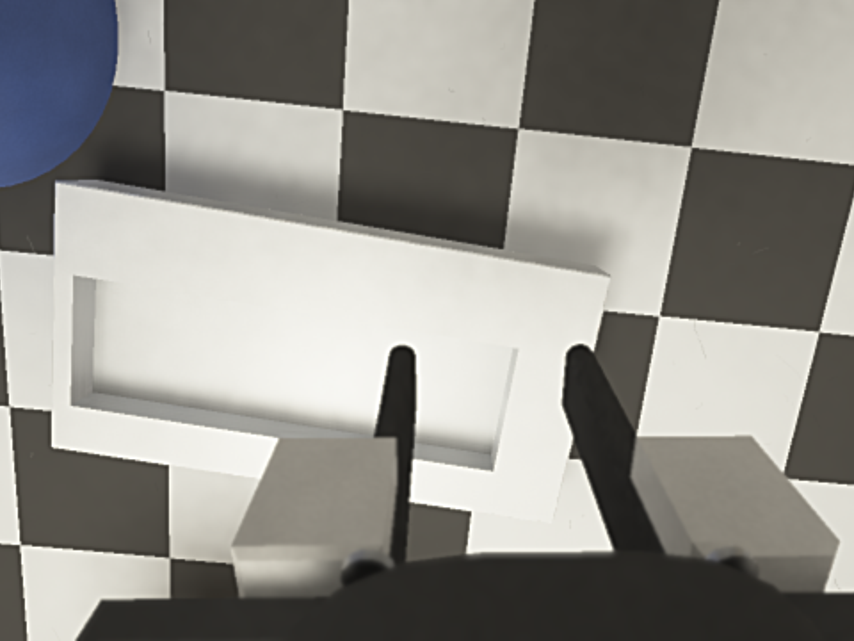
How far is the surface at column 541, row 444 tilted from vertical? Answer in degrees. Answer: 90
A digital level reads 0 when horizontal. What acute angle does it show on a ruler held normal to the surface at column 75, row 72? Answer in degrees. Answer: 0
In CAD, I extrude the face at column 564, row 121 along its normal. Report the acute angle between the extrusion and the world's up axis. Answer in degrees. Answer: 0
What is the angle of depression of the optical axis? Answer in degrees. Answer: 76
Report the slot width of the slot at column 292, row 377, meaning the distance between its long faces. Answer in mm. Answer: 42
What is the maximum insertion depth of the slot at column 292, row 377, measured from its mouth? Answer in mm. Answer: 12
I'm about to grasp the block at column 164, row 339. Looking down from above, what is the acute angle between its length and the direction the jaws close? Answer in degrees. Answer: 10
